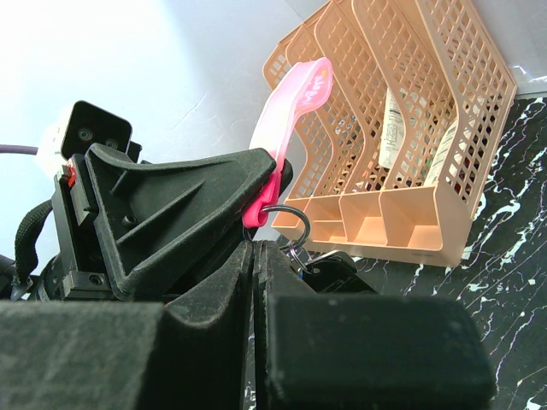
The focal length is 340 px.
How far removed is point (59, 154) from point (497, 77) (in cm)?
55.4

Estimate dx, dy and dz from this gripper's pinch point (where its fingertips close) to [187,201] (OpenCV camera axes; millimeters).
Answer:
(-30, -20, 0)

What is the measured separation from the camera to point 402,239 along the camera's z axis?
0.479 metres

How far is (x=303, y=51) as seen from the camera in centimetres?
59.7

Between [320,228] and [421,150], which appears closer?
[421,150]

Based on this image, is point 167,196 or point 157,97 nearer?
point 167,196

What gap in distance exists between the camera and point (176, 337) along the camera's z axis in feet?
0.132

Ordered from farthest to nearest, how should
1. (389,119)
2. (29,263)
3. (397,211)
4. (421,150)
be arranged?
(389,119), (421,150), (397,211), (29,263)

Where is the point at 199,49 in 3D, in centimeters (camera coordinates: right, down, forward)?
(-14.9, -31.7, 67.0)

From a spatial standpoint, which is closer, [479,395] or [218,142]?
[479,395]

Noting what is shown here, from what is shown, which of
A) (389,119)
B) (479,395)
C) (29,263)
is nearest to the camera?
(479,395)

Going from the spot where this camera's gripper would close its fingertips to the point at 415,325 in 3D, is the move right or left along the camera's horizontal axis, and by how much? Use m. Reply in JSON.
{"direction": "right", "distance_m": 0.022}

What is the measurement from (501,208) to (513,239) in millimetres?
49

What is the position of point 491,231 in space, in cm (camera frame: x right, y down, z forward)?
(26.5, 2.8, 40.8)

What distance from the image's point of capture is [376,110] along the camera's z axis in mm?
579

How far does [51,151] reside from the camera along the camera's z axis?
21.1 cm

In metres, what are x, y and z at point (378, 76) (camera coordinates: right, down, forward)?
(0.180, -0.228, 0.579)

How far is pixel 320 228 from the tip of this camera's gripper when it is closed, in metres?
0.454

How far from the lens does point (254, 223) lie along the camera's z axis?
0.463 feet

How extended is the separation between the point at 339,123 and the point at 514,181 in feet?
1.025

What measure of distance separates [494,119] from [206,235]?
0.506 meters

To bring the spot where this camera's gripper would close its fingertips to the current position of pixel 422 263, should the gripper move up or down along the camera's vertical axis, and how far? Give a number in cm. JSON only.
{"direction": "down", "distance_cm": 5.8}

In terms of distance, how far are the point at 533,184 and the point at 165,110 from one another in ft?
2.035

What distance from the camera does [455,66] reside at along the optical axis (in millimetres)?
427

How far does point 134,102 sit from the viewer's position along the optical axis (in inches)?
25.59

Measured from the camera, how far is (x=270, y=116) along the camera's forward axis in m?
0.152

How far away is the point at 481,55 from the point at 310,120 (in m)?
0.317
